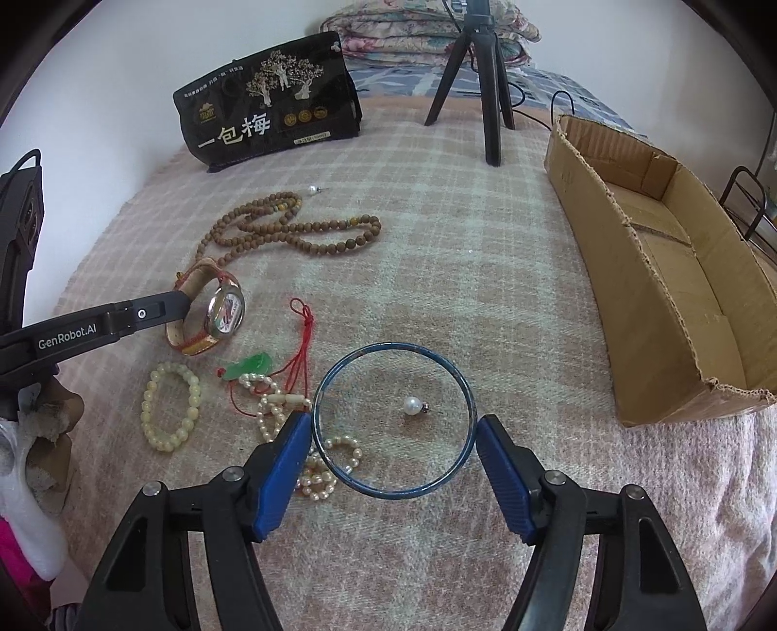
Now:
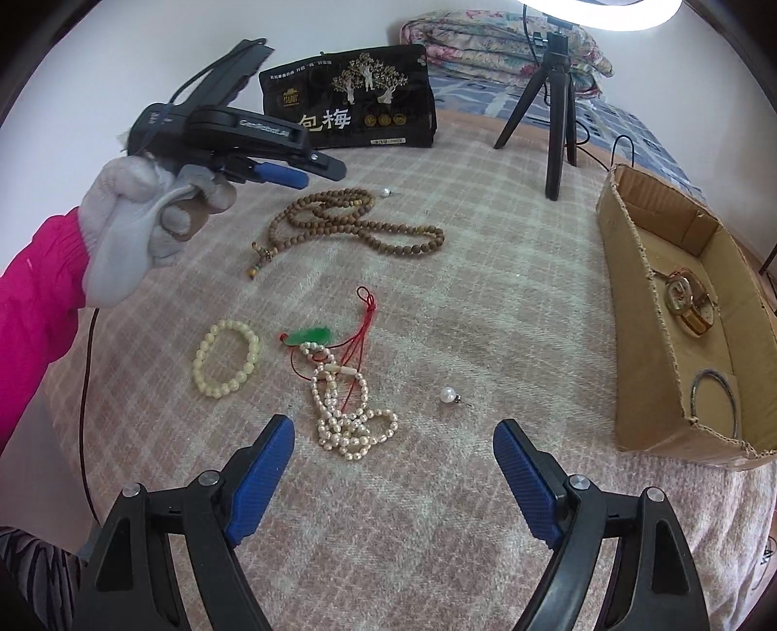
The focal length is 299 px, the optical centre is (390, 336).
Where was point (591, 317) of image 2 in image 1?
[561, 282]
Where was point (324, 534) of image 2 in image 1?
[309, 585]
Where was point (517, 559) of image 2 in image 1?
hidden
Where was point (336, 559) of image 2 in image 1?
[329, 609]
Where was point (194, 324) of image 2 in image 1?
[136, 373]
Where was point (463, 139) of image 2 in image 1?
[390, 122]
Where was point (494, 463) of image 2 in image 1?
[482, 473]
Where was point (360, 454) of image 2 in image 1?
[326, 492]
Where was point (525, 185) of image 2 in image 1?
[463, 155]
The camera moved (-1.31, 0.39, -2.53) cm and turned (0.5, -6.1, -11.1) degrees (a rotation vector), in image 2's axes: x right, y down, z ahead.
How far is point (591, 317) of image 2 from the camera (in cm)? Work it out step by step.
Match in image 1: (561, 282)
Lens distortion: too large to triangulate
Depth ≈ 17.6 cm
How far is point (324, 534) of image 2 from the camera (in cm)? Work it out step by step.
Match in image 1: (309, 585)
Lens distortion: too large to triangulate
Depth ≈ 12.5 cm
